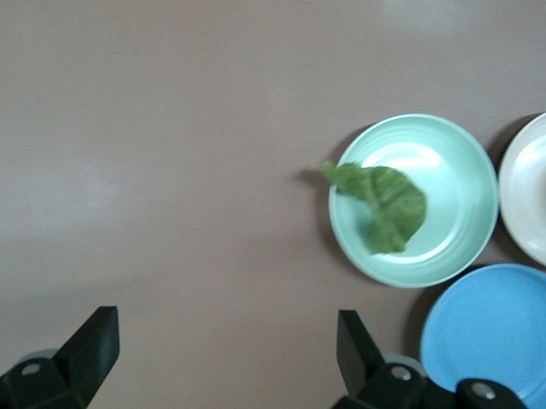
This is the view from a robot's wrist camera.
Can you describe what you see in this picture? I see a smooth greyish surface with a few round dishes on the right, one of them holding a green leaf, and my black gripper fingers at the bottom.
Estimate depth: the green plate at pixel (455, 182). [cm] about 43.4 cm
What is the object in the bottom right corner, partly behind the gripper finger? A blue plate
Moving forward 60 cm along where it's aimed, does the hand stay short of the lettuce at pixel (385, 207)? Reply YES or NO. NO
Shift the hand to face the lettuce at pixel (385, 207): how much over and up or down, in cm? right: 16.3 cm / up: 1.5 cm
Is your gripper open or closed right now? It's open
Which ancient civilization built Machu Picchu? Machu Picchu was built by the Inca in the 15th century.
